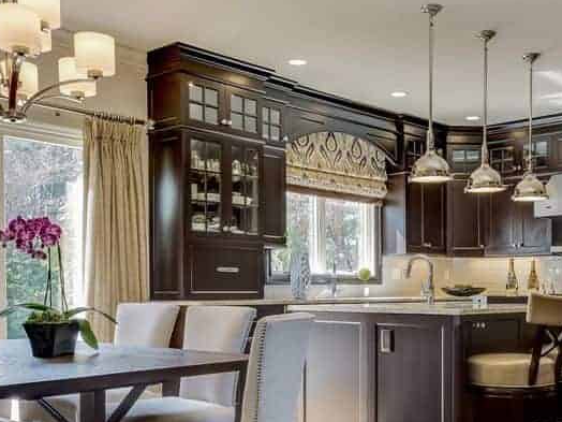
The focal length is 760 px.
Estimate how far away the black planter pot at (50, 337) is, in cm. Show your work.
Edge pixels: (22, 326), (80, 326)
Real span ~ 21.2 cm
Apparent span = 80 - 22 = 58 px
Depth = focal length * real span / apparent span = 760 * 21.2 / 58 = 277.8 cm
